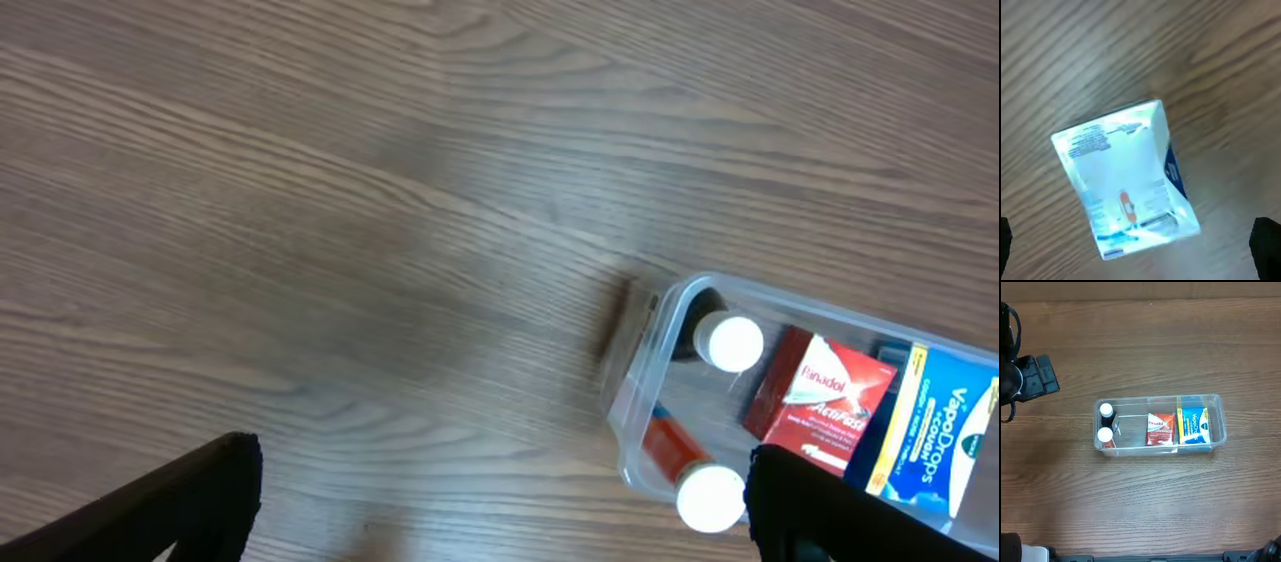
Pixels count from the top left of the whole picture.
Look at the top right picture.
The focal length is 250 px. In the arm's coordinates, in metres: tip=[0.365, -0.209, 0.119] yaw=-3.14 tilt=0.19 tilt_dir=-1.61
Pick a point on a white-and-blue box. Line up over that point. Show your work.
White-and-blue box: pixel (1122, 175)
Where the gripper would land: (1126, 161)
Error right in the image ≈ -0.003 m
Error up in the image ≈ -0.010 m
Image right, in the arm's axes = (cos(yaw), sin(yaw)) = (cos(-3.14), sin(-3.14)) = (-1.000, -0.002)
Image up, in the arm's axes = (-sin(yaw), cos(yaw)) = (0.002, -1.000)
Move = error right × image right + error up × image up = -0.003 × (-1.000, -0.002) + (-0.010) × (0.002, -1.000) = (0.003, 0.010) m
Goal = tip + move = (0.365, -0.209) + (0.003, 0.010) = (0.368, -0.199) m
Length of the move = √(0.003² + 0.010²) = 0.010 m
Lined up to begin with (within 0.02 m)? 0.010 < 0.02, so yes
